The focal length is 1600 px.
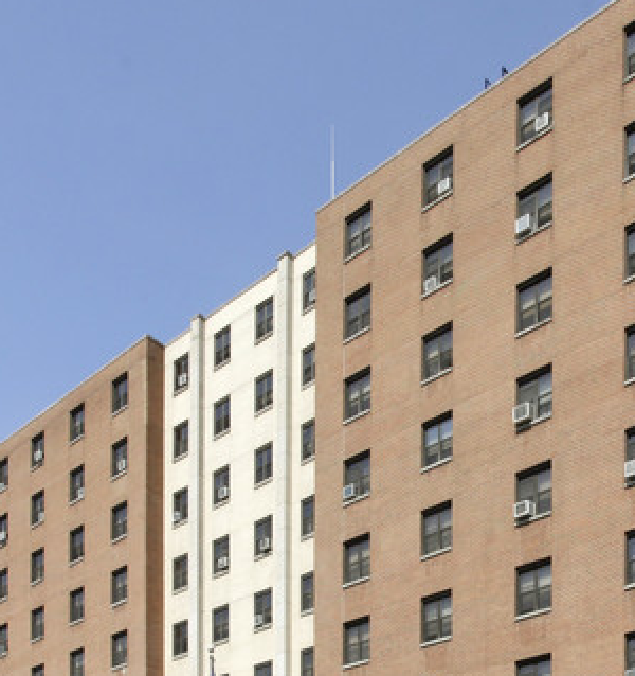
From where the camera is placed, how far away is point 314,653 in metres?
55.0

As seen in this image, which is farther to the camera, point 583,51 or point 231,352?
point 231,352

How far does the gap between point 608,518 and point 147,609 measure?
28.8 metres

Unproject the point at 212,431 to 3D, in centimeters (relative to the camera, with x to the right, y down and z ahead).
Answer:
(-423, 379, 6549)

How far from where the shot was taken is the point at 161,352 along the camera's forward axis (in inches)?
2791

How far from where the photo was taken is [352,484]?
5410cm

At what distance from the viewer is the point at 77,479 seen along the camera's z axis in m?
74.4

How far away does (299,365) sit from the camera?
6018cm

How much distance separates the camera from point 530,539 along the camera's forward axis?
148ft

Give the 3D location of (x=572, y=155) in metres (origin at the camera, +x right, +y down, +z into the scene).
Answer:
(7.46, -5.34, 46.70)

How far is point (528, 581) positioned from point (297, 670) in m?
14.4

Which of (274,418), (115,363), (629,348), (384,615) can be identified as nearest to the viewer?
(629,348)

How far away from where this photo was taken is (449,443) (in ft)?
163

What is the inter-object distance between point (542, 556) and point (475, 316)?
8430 mm

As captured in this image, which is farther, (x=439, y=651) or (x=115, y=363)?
(x=115, y=363)

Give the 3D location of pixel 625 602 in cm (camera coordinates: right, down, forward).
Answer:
(807, 694, 4120)

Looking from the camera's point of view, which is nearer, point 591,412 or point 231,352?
point 591,412

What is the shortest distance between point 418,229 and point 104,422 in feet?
79.5

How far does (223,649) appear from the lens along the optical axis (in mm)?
61802

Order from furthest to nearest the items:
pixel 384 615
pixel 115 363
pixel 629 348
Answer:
1. pixel 115 363
2. pixel 384 615
3. pixel 629 348

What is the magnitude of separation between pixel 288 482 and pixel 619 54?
21.4 m

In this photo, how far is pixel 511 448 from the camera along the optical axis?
46.6 meters

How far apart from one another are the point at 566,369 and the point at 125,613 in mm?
29224
